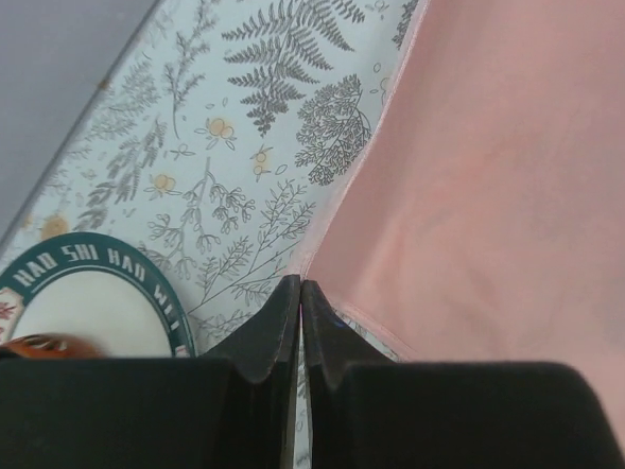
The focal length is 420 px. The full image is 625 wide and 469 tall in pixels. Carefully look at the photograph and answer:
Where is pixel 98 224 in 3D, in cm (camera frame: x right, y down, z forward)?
(-16.5, -0.8, 31.5)

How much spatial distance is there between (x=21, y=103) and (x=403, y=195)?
0.295 metres

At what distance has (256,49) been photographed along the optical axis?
0.298 meters

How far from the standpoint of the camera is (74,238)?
29.1 cm

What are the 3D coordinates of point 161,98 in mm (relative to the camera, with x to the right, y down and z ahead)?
(-115, -104, 316)

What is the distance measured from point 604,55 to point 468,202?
0.361 feet

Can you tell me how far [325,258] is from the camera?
0.261 m

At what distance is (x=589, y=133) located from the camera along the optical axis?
23.2 centimetres

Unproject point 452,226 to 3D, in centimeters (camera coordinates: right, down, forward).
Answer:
(8.2, -0.5, 24.5)

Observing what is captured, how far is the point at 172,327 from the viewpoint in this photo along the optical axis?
0.268 m

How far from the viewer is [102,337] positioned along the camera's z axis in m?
0.289

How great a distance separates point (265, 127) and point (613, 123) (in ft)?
0.676

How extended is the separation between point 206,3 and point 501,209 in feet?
0.858

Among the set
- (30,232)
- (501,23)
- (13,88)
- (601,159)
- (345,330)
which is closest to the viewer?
(345,330)

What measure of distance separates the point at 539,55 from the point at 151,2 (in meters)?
0.290

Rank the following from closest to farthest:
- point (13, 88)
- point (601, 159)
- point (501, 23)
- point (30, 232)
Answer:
point (601, 159), point (501, 23), point (13, 88), point (30, 232)

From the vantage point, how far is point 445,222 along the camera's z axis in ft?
0.807

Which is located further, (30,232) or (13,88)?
(30,232)

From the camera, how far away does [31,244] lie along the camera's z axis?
0.331m

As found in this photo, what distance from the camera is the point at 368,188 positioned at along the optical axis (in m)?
0.260

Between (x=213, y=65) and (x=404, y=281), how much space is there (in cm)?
20.8

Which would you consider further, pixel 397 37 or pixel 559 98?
pixel 397 37

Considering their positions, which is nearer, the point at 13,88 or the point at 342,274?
the point at 342,274
